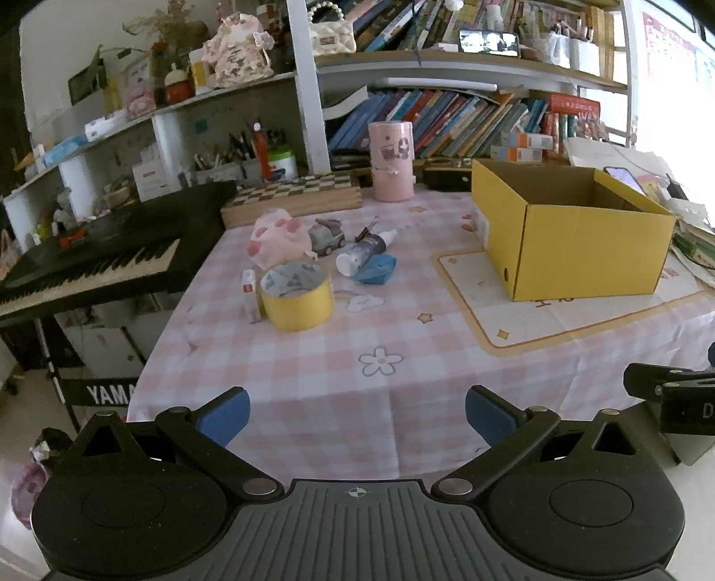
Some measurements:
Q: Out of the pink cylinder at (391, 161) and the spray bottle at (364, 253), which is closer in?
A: spray bottle
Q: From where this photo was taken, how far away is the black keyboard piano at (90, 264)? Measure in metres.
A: 0.590
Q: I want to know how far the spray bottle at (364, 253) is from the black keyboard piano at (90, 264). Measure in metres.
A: 0.660
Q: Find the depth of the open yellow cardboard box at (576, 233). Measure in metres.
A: 0.294
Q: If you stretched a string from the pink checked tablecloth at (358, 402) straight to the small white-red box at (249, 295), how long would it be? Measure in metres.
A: 0.168
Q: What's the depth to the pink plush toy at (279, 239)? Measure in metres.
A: 0.416
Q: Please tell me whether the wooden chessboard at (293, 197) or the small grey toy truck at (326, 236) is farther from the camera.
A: wooden chessboard
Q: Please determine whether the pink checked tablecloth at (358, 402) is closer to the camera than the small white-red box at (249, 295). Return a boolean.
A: true
